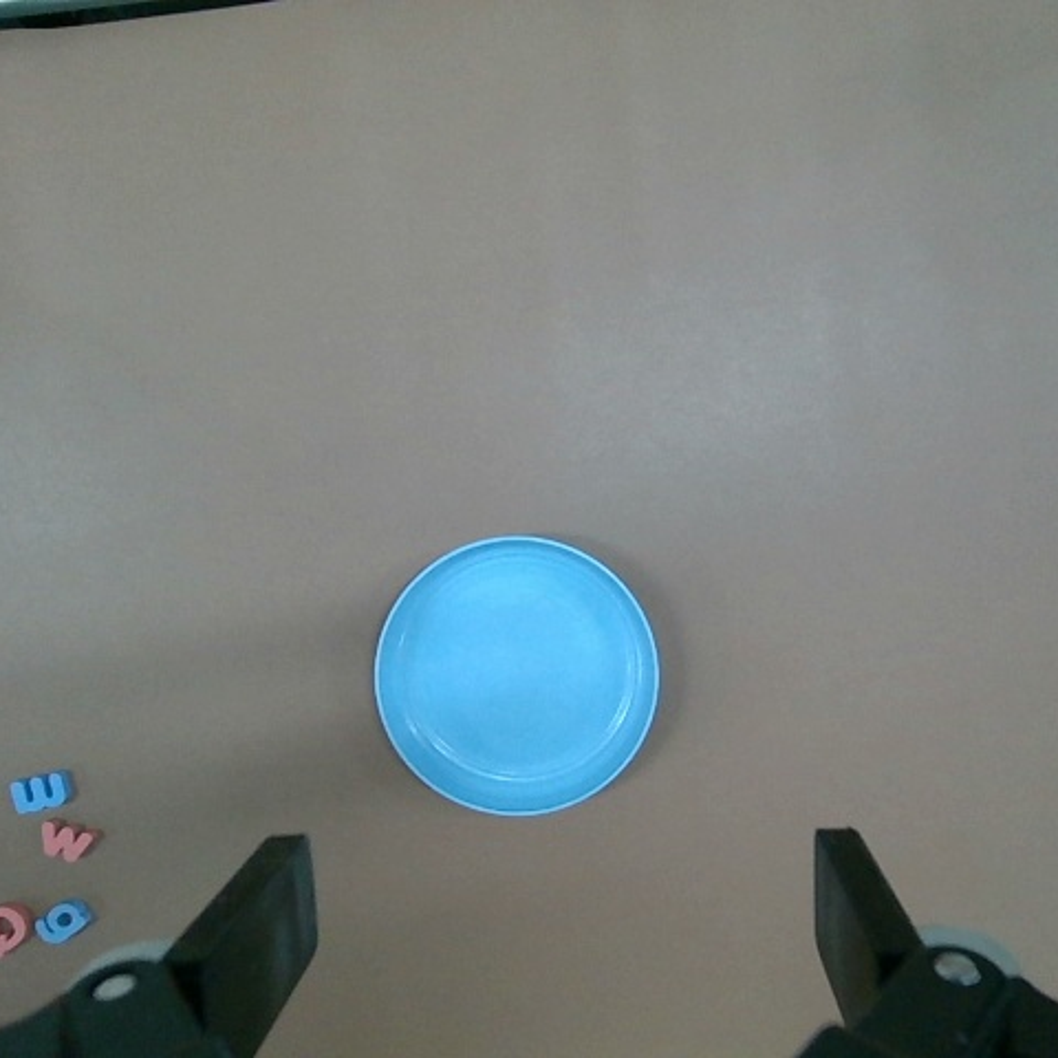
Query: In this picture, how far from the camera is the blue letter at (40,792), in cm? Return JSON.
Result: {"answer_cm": 60.8}
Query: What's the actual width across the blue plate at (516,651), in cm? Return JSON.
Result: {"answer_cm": 19.9}
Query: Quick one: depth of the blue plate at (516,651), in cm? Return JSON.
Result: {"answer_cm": 61.1}
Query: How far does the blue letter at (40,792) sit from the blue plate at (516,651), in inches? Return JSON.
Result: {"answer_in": 14.1}
